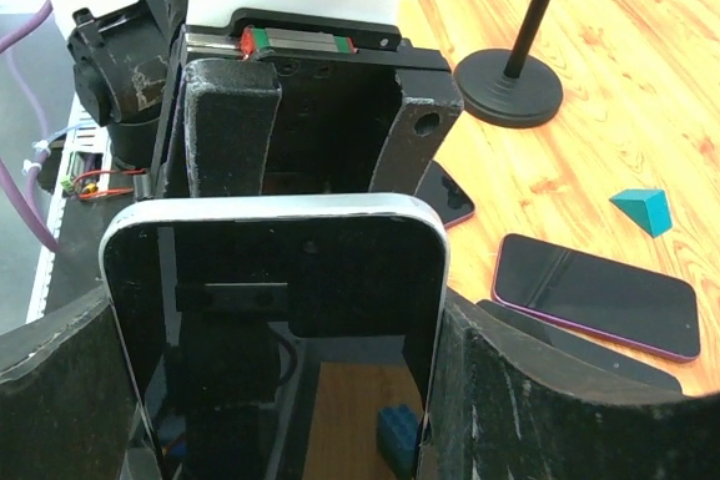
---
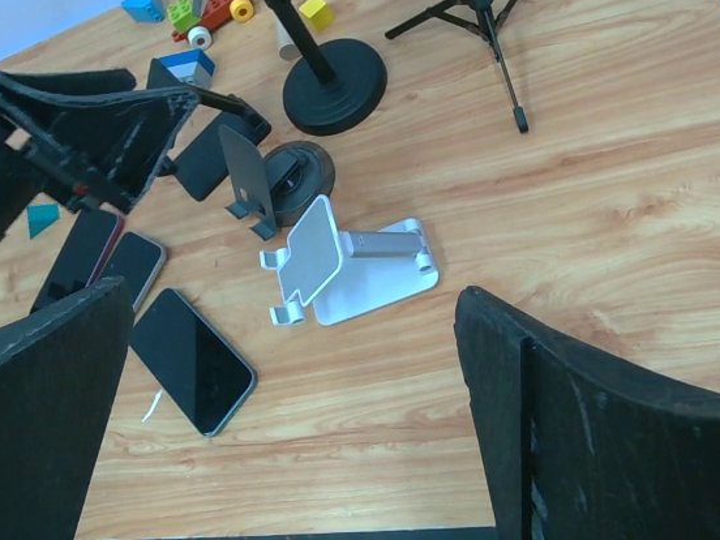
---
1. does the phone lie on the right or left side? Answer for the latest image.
left
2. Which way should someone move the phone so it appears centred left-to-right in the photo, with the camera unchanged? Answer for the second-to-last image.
left
